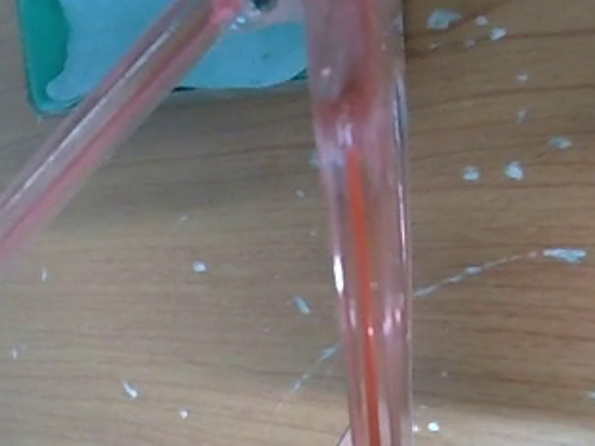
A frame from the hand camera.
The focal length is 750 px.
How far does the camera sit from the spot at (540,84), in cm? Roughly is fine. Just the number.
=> 18
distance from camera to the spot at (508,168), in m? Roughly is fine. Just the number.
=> 0.19
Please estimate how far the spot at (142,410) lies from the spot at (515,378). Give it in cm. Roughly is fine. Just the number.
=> 17
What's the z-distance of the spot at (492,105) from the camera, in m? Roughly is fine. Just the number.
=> 0.19
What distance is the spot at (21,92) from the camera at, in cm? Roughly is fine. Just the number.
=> 33
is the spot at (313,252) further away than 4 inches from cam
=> yes
